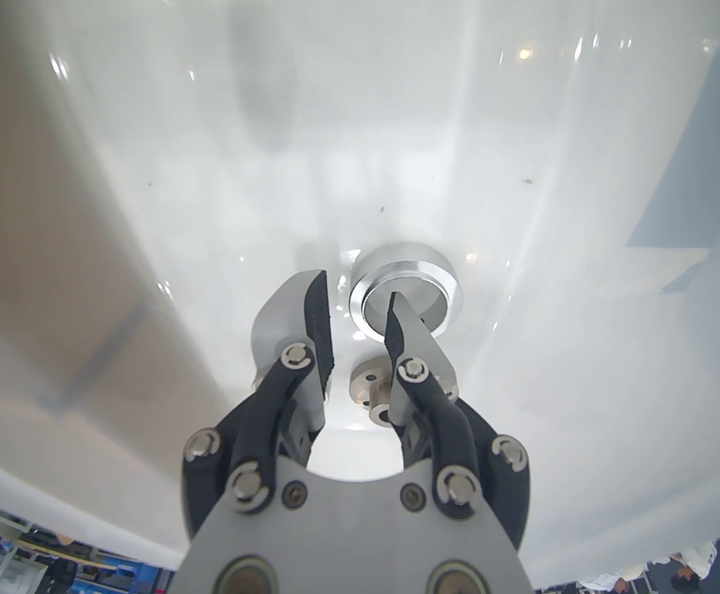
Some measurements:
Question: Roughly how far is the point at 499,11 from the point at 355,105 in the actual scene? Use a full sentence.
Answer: Measured point to point, the point at 499,11 and the point at 355,105 are 4.8 cm apart.

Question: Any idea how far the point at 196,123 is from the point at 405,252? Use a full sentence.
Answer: The distance from the point at 196,123 to the point at 405,252 is 9.1 cm.

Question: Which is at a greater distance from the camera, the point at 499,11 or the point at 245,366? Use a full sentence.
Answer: Between the point at 499,11 and the point at 245,366, the greater distance from the camera belongs to the point at 245,366.

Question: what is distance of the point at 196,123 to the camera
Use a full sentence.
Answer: Seen from the camera, the point at 196,123 lies at a depth of 9.4 cm.

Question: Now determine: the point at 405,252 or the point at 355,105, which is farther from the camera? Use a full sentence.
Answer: For the point at 405,252 versus the point at 355,105, the deeper object is the point at 405,252.

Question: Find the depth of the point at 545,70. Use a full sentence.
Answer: Judging by eye, the point at 545,70 is 8.3 cm from the camera.

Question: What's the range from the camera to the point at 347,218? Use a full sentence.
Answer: Relative to the camera, the point at 347,218 sits at a depth of 11.5 cm.

